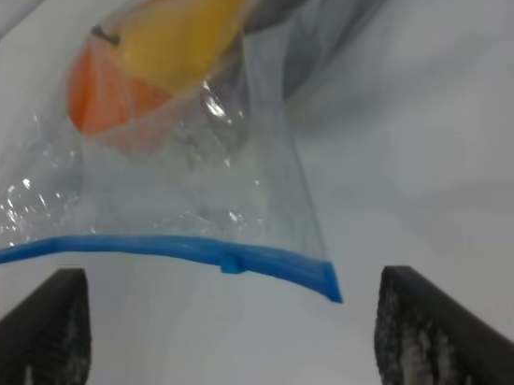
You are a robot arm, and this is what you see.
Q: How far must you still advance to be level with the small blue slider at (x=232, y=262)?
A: 6.5 cm or so.
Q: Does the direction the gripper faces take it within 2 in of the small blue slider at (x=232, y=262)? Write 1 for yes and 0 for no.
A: 1
